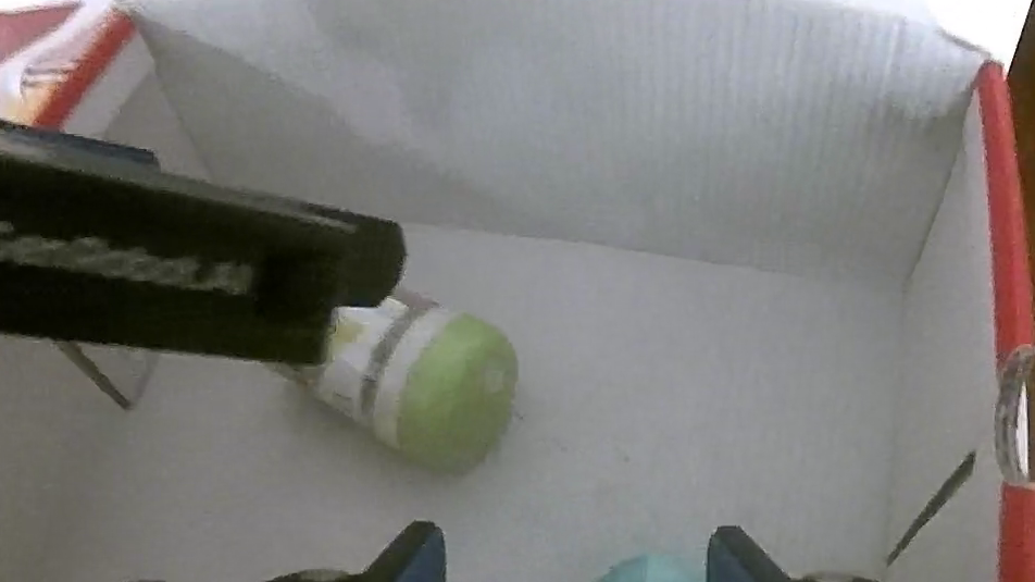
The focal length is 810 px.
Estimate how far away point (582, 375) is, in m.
0.264
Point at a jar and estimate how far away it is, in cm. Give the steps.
Location: (427, 391)
Opposite edges: (372, 437), (458, 312)
Apparent size = √((458 − 372)² + (437 − 312)²) = 152 px
Physical size ≈ 4.4 cm
Depth = focal length × physical size / apparent size = 810 × 4.4 / 152 = 23.4 cm
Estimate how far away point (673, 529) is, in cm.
23.5
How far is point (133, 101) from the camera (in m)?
0.243
